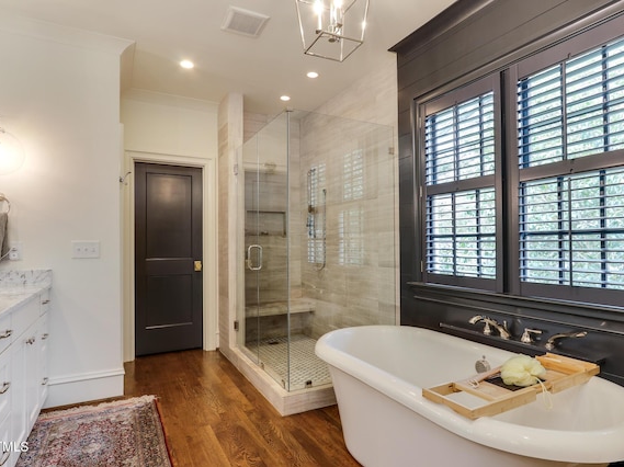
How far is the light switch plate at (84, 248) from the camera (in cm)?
292.2
